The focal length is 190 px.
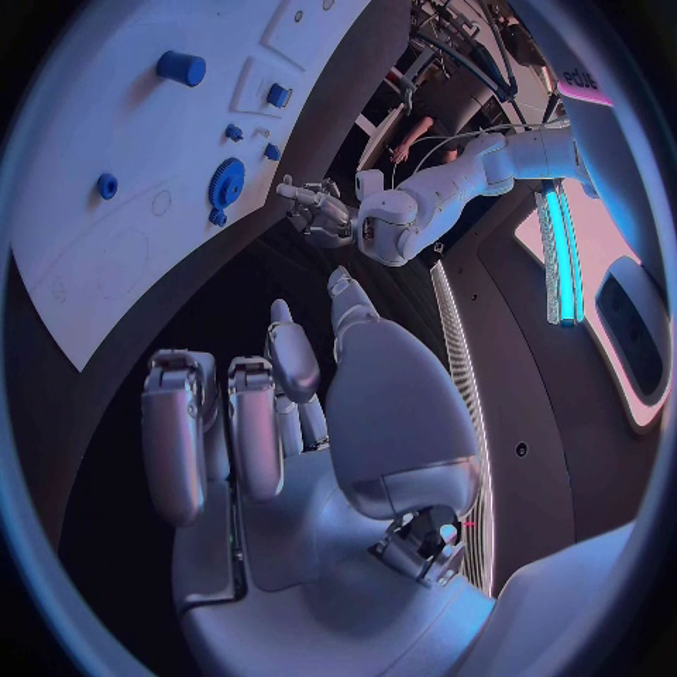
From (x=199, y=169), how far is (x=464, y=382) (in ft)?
6.228

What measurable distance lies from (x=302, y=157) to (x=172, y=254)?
1.221ft

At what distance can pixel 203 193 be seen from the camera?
0.603 ft

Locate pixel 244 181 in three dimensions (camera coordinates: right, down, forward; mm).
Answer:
(-146, -207, 252)

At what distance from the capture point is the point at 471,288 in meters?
1.773

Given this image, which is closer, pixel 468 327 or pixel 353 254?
pixel 353 254

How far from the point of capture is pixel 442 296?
212.3 cm

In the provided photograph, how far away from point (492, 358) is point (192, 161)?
192.1 cm

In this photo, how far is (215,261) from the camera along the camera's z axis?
0.336 m

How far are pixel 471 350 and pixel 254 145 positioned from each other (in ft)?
6.361

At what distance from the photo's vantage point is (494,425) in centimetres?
106.2

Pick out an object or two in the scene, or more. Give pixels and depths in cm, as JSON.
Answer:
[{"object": "gear", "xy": [226, 182], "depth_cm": 19.4}]

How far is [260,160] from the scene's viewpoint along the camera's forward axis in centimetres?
24.9

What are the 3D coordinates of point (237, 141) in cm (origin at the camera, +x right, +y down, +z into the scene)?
(-12.2, -20.1, 17.5)

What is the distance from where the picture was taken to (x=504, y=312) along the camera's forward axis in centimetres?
133.0

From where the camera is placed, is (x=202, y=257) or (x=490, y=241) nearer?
(x=202, y=257)

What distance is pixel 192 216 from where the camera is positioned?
0.621 ft

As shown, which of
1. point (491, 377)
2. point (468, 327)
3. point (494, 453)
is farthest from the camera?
point (468, 327)
